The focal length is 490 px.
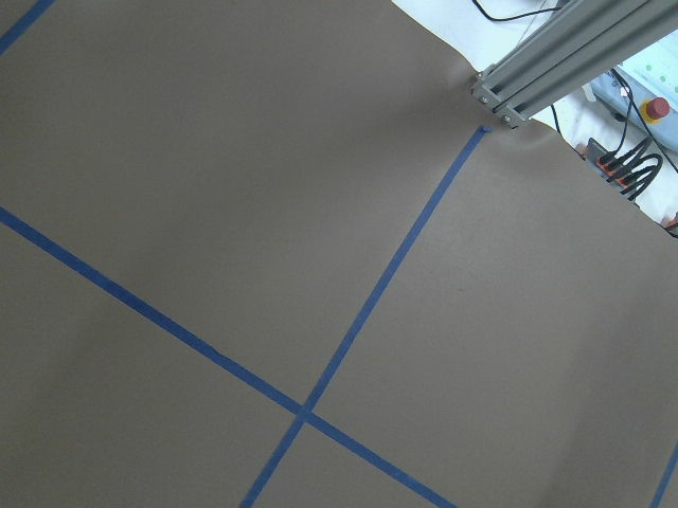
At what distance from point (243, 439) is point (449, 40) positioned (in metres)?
0.55

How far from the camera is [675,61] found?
725 mm

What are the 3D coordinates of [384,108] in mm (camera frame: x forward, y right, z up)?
(509, 46, 153)

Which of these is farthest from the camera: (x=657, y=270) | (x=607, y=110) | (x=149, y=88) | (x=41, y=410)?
(x=607, y=110)

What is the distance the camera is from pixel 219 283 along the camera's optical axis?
44.5 centimetres

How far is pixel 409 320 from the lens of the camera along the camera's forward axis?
0.49m

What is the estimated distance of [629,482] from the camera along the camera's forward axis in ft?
1.75

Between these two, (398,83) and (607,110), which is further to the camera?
(607,110)

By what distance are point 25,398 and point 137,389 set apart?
84mm

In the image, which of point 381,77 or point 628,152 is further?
point 628,152

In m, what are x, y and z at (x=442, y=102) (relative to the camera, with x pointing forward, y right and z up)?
(0.527, 0.110, 0.166)

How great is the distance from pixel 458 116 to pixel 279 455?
386 mm

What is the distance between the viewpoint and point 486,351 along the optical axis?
50.6 centimetres

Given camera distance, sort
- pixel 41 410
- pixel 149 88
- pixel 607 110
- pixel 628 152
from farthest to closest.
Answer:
1. pixel 607 110
2. pixel 628 152
3. pixel 149 88
4. pixel 41 410

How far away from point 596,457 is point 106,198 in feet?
1.82

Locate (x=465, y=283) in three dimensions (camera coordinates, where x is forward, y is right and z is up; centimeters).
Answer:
(51.0, 13.0, -2.7)

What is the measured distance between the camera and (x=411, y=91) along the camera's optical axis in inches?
20.44

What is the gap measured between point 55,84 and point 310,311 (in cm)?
30.2

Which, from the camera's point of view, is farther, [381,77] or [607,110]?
[607,110]

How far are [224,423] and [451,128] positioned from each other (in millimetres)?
372

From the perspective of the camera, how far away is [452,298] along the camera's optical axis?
50.4 cm

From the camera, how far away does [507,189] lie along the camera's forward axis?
1.759 feet

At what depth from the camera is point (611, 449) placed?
0.53m
